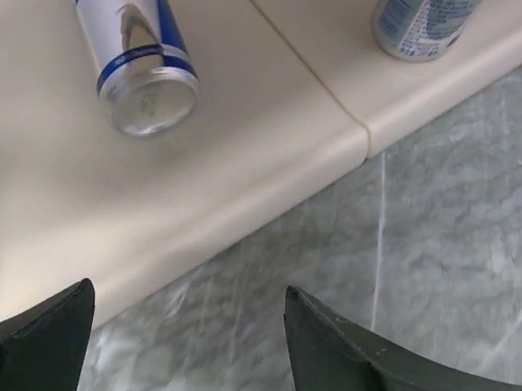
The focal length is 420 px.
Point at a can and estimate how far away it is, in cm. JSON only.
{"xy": [148, 82], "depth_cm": 20.0}
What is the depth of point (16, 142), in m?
0.24
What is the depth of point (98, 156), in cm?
23.4
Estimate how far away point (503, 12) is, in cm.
26.0
